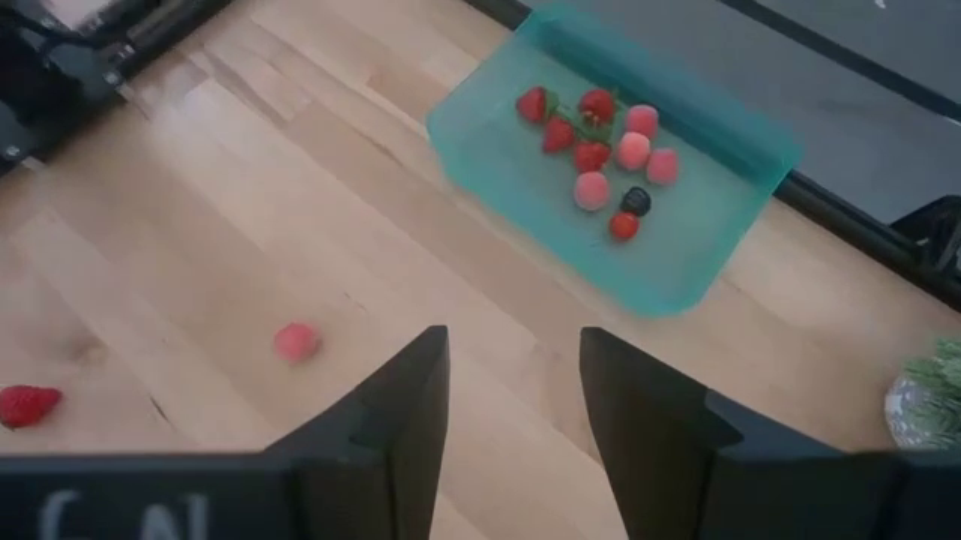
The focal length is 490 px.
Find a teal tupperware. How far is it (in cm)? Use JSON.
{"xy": [565, 53], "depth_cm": 47.7}
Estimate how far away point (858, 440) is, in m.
0.370
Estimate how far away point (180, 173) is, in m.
0.461
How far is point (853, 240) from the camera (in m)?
0.422
